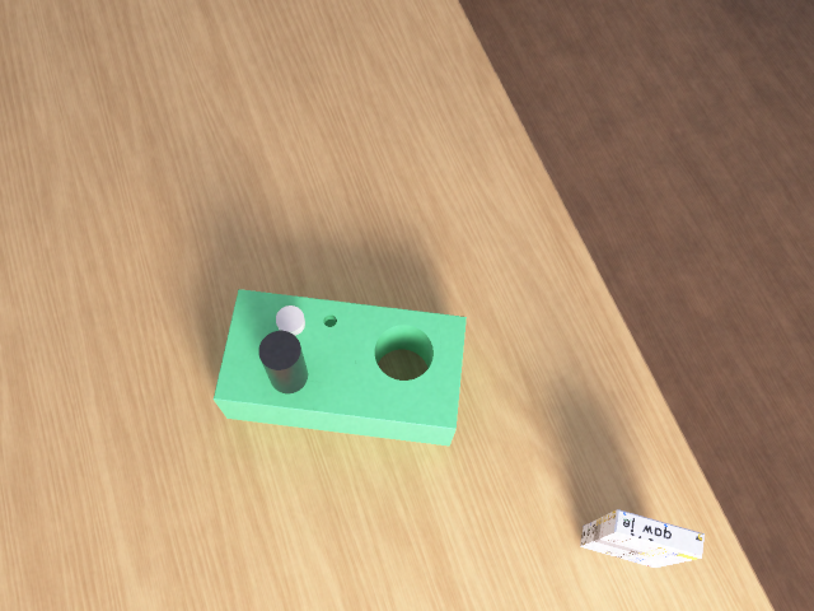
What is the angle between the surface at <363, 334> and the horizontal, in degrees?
0

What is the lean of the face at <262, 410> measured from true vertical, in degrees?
1

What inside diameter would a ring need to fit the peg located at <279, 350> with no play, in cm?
2.1

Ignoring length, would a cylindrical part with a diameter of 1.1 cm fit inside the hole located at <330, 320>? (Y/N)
N

